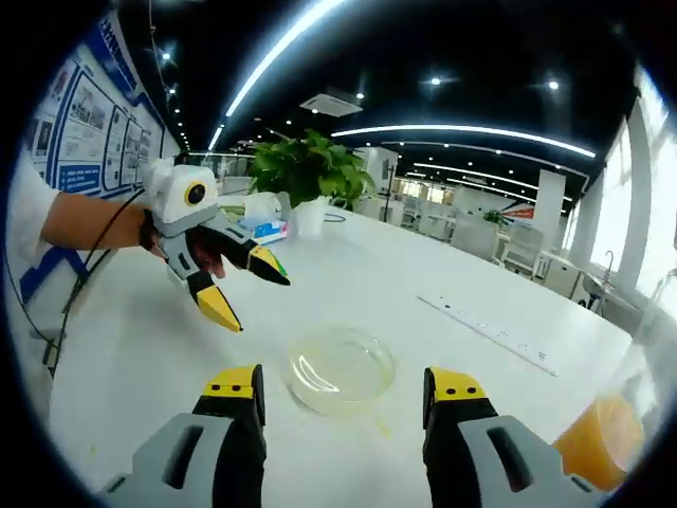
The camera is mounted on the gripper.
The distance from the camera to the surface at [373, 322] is 0.299 meters.
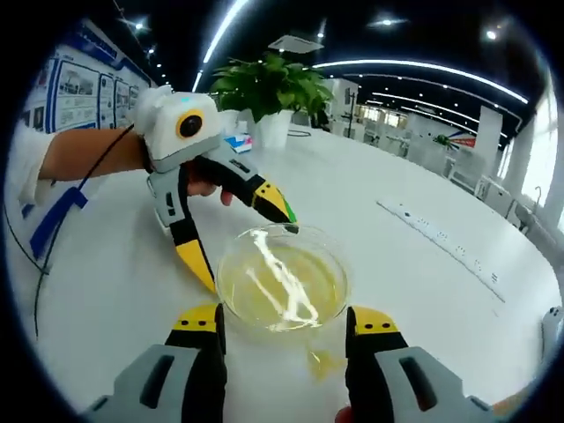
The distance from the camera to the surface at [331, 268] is 0.141 meters.
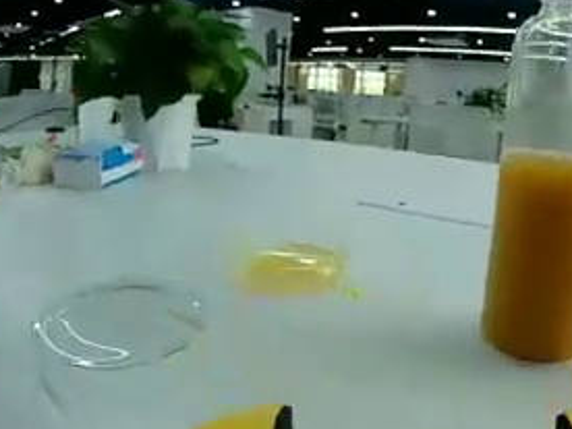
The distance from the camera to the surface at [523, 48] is 0.189 meters.
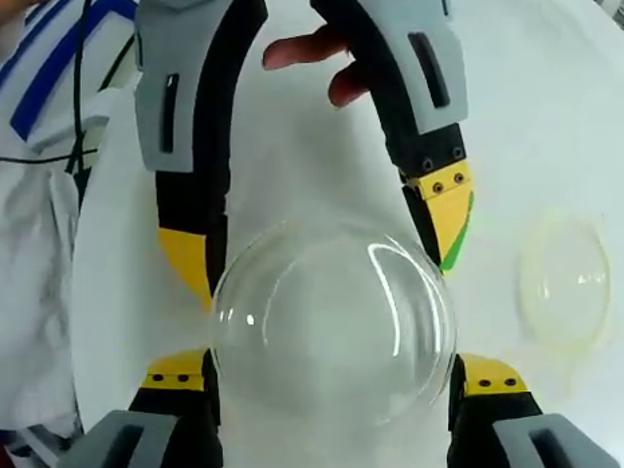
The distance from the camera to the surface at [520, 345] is 0.121 meters.
